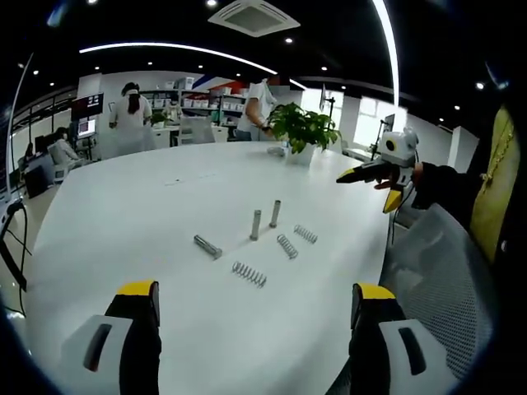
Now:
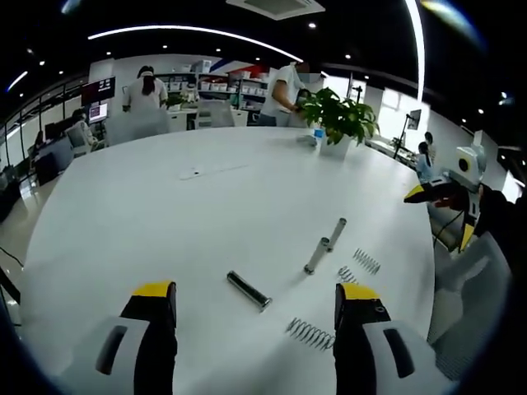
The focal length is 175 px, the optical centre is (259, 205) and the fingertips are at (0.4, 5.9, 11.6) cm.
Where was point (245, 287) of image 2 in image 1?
[205, 243]
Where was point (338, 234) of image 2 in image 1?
[277, 213]
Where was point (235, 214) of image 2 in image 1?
[205, 206]
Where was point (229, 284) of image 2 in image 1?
[194, 243]
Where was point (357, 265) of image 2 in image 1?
[296, 236]
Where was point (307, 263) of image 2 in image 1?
[251, 233]
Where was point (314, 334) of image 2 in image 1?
[253, 274]
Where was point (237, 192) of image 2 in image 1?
[209, 193]
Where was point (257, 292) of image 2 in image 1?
[213, 246]
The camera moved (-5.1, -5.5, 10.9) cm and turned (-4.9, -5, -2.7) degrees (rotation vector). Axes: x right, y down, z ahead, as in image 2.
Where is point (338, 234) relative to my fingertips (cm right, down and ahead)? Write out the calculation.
Same point in image 1: (277, 213)
Lens distortion: too large to triangulate
Estimated depth ~ 23.5 cm
Right of the camera ~ 11.6 cm
Down from the camera ~ 4.4 cm
Offset = (right, down, depth) - fingertips = (11.6, 4.4, 23.5) - (0.4, 5.9, 11.6) = (11.2, -1.5, 11.9) cm
Would the fingertips close on that exact spot? no
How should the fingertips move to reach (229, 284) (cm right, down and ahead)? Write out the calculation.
Same point in image 1: (194, 243)
Lens distortion: small
Without the rotation = (194, 243) rotated by (4.9, 5, 2.7) degrees = (210, 224)
Disparity in y = 224 - 284 = -60 px
Pixels from centre = 224 - 205 = 19 px
Depth = (focal length * move down - pixels from centre * move ahead) / disparity = (175 * (-5.5) - 19 * 10.9) / (-60) = (-962.5 - 207.1) / (-60) = -1169.6 / (-60) = 19.5 cm
Right of the camera ~ -3.7 cm
Down from the camera ~ 9.7 cm
Offset = (right, down, depth) - fingertips = (-3.7, 9.7, 19.5) - (0.4, 5.9, 11.6) = (-4.1, 3.8, 7.9) cm
Would the fingertips close on that exact spot? no
